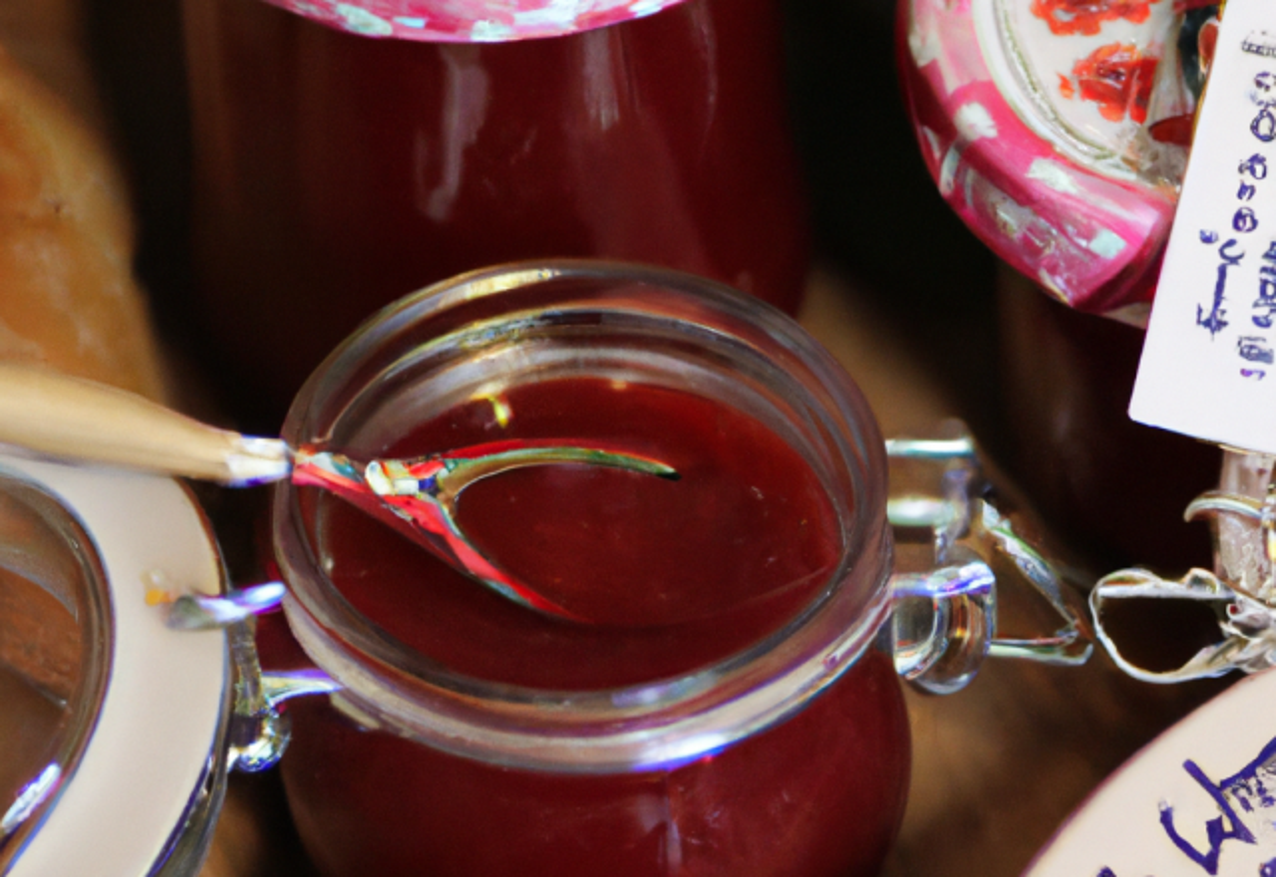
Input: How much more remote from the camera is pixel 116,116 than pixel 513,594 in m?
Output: approx. 0.096 metres
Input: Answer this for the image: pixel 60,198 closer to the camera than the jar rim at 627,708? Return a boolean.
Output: false
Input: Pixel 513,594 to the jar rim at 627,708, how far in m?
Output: approx. 0.027 metres
